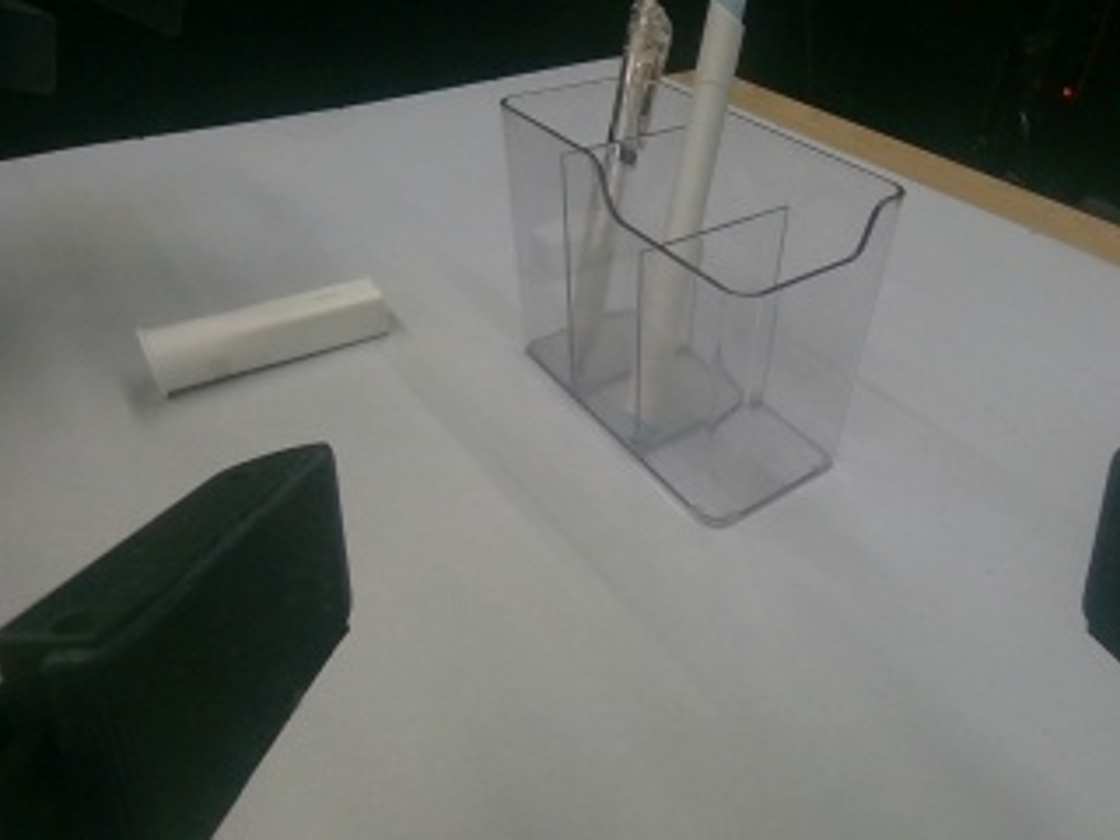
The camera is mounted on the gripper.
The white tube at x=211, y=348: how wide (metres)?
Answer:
It measures about 0.022m.
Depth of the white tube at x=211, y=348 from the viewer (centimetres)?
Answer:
28.5cm.
